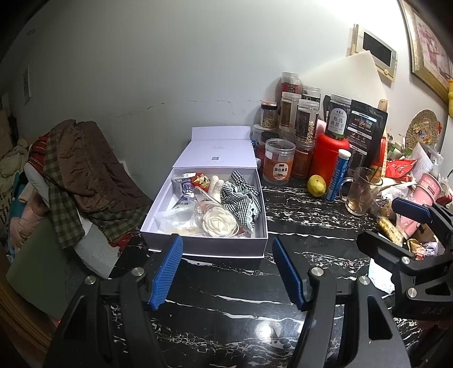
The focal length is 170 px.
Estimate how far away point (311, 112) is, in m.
0.381
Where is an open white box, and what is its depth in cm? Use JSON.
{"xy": [158, 209], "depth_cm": 35.5}
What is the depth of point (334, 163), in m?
0.389
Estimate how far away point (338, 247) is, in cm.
30.0
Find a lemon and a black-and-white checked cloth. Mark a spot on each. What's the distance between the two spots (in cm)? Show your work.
Lemon: at (316, 185), depth ≈ 40.7 cm
Black-and-white checked cloth: at (241, 198), depth ≈ 34.1 cm
Difference in the image plane ≈ 20.8 cm
Depth difference = 40.7 − 34.1 = 6.6 cm
Total distance = √(difference in the image plane² + depth difference²) = √(20.8² + 6.6²) = 21.8 cm
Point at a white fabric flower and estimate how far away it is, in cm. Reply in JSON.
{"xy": [219, 224], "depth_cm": 32.4}
